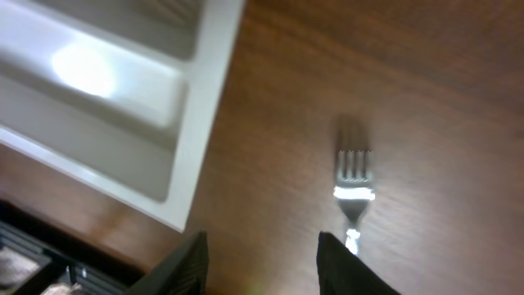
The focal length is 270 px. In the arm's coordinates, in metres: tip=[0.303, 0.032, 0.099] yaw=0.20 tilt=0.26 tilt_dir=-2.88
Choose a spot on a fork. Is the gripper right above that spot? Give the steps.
Fork: pixel (354, 192)
Going straight down, the gripper lands at: (299, 132)
Gap right in the image ~ 0.044 m
Gap up in the image ~ -0.043 m
Image right, in the arm's axes = (cos(yaw), sin(yaw)) = (cos(0.20), sin(0.20)) = (0.980, 0.199)
Image up, in the arm's axes = (-sin(yaw), cos(yaw)) = (-0.199, 0.980)
Move = gap right * image right + gap up * image up = 0.044 * (0.980, 0.199) + (-0.043) * (-0.199, 0.980) = (0.052, -0.033) m
Target = tip + move = (0.303, 0.032) + (0.052, -0.033) = (0.355, -0.001) m
Distance to move = sqrt(0.052**2 + (-0.033)**2) = 0.062 m
Lined up (within 0.02 m)? 0.062 >= 0.02, so no
